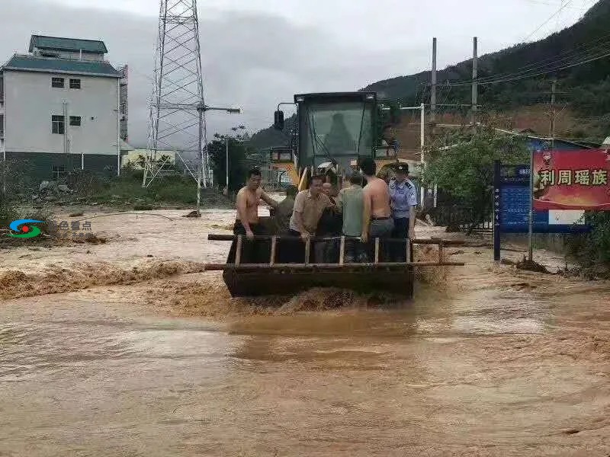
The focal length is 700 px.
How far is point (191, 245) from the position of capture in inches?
775

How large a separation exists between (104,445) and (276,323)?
425 cm

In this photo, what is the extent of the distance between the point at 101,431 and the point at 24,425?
0.62 meters

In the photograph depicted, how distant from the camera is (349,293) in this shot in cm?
934

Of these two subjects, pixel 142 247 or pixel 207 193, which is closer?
pixel 142 247

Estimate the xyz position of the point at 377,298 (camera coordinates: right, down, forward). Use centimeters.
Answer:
(96, 93, 938)

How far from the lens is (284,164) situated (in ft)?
41.6

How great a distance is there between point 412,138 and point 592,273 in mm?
43714

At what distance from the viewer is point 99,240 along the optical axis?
1958 centimetres

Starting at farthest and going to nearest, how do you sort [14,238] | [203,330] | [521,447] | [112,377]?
[14,238] > [203,330] > [112,377] > [521,447]

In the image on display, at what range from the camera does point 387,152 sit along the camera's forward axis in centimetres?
1235

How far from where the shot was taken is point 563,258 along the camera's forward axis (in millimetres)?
14352

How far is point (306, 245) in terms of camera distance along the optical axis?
9297mm

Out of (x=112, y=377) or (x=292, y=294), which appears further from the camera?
(x=292, y=294)

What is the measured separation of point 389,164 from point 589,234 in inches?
160

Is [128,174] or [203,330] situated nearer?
[203,330]

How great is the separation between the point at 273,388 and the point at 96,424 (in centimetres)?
144

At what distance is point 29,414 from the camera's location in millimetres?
5219

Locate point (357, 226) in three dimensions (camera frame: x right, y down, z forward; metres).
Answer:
(0.69, -0.03, 9.30)

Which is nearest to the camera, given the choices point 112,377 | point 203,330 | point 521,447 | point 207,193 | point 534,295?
point 521,447

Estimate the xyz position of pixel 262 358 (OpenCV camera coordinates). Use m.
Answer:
(-0.41, 1.27, 6.85)

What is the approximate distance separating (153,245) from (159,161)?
34519 mm

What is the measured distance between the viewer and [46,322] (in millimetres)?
8922
